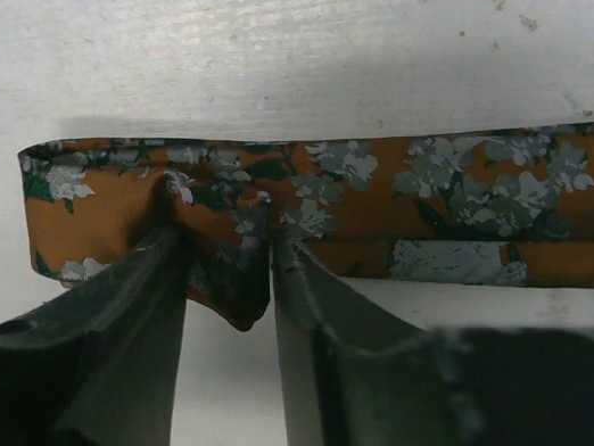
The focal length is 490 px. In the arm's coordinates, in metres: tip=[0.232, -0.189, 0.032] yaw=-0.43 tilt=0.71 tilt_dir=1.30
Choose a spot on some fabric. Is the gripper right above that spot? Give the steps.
Fabric: pixel (585, 204)
Spot straight below the gripper: (226, 234)
Error right in the image ≈ 0.102 m
Error up in the image ≈ 0.012 m
Image right, in the arm's axes = (cos(yaw), sin(yaw)) = (cos(-0.43), sin(-0.43)) = (0.909, -0.417)
Image up, in the arm's axes = (-sin(yaw), cos(yaw)) = (0.417, 0.909)
Move = error right · image right + error up · image up = 0.102 · (0.909, -0.417) + 0.012 · (0.417, 0.909) = (0.098, -0.032) m
New position = tip + move = (0.232, -0.189) + (0.098, -0.032) = (0.330, -0.221) m
Distance to move = √(0.098² + (-0.032)²) = 0.103 m
Lined up (within 0.02 m)? 0.103 ≥ 0.02, so no
